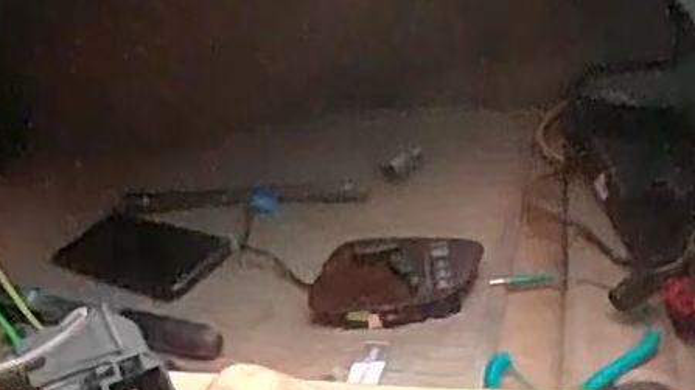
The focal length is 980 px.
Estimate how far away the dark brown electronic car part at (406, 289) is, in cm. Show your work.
Endpoints: (310, 282), (476, 282)
True size ~ 13.4 cm
Size in the image = 476 - 310 = 166 px
Distance = focal length * true size / size in the image = 980 * 13.4 / 166 = 79.1 cm
